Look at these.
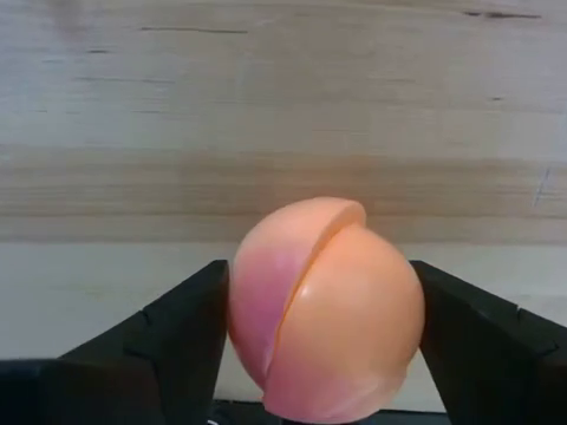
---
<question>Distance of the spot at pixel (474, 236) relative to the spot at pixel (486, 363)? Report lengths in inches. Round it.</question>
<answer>2 inches</answer>
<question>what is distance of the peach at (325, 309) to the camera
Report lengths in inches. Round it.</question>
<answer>3 inches</answer>
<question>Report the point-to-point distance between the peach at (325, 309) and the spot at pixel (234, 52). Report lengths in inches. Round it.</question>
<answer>3 inches</answer>
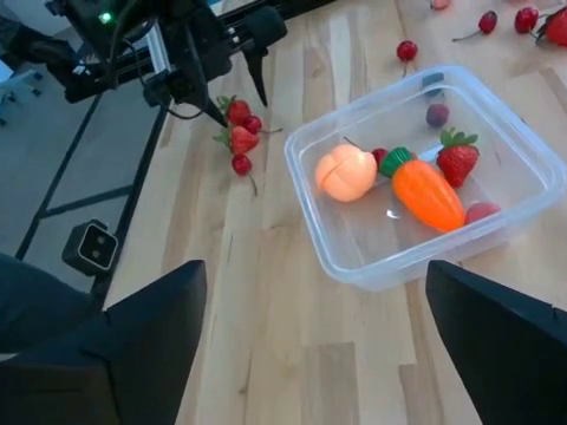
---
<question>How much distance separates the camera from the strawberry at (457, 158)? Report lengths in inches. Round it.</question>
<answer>12 inches</answer>
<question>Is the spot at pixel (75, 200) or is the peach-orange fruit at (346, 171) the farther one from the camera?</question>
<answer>The spot at pixel (75, 200)</answer>
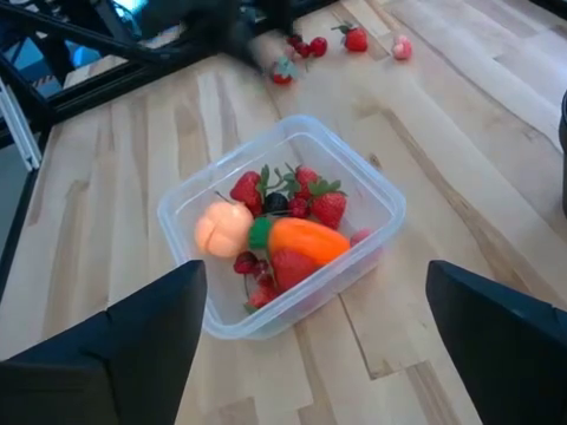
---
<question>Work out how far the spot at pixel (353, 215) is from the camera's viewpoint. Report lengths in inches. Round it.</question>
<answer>14 inches</answer>
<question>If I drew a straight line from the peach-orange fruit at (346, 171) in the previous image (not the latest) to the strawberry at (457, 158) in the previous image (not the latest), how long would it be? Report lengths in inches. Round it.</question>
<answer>4 inches</answer>
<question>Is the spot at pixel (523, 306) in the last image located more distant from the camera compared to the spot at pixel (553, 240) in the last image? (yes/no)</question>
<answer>No</answer>
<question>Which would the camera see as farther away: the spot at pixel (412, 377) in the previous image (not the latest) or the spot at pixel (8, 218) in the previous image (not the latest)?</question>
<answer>The spot at pixel (8, 218) in the previous image (not the latest)</answer>
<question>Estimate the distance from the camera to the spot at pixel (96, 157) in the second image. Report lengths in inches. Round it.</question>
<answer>98 inches</answer>
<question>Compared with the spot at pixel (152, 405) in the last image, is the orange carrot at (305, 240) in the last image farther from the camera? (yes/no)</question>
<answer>Yes</answer>
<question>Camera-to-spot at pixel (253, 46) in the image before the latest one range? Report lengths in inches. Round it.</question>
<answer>17 inches</answer>
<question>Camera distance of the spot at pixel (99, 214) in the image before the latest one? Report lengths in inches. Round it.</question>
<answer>83 inches</answer>
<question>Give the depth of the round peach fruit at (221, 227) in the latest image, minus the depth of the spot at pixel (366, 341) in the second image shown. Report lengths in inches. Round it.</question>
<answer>2 inches</answer>
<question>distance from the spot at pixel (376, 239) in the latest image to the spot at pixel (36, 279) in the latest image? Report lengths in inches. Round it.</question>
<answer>16 inches</answer>
